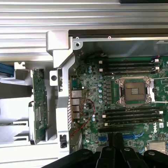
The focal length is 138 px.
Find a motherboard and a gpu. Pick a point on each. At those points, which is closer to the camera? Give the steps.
Motherboard: pixel (131, 105), depth ≈ 36.1 cm
Gpu: pixel (38, 105), depth ≈ 30.2 cm
Depths: 30.2 < 36.1
Answer: gpu
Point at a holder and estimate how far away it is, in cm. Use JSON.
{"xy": [9, 136], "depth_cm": 35.3}
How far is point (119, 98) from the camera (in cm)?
36.0
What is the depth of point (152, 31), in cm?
22.0
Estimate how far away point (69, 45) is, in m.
0.210
